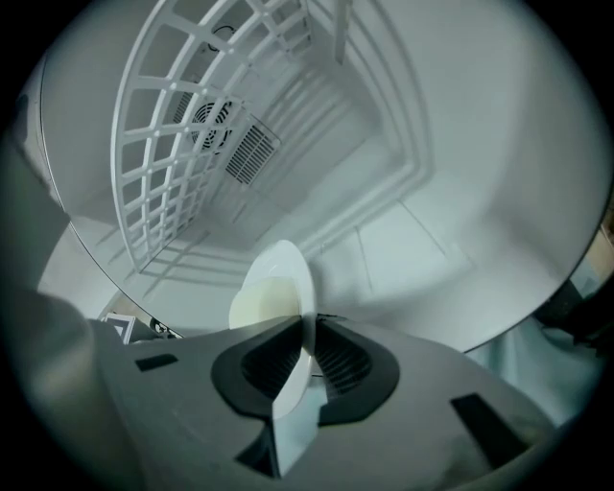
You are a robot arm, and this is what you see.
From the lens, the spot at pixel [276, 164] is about 7.7in away.
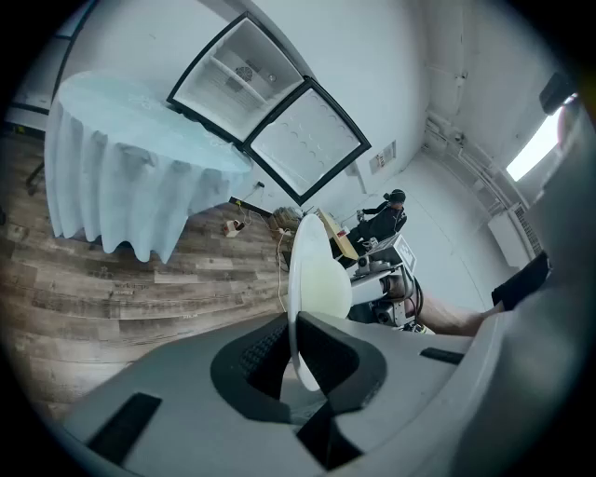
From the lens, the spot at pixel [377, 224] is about 61.2in away.
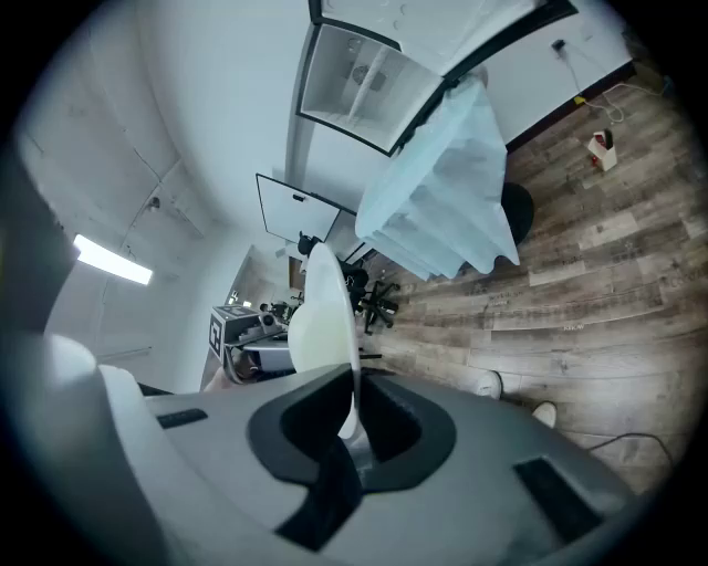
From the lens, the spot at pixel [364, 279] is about 61.8in away.
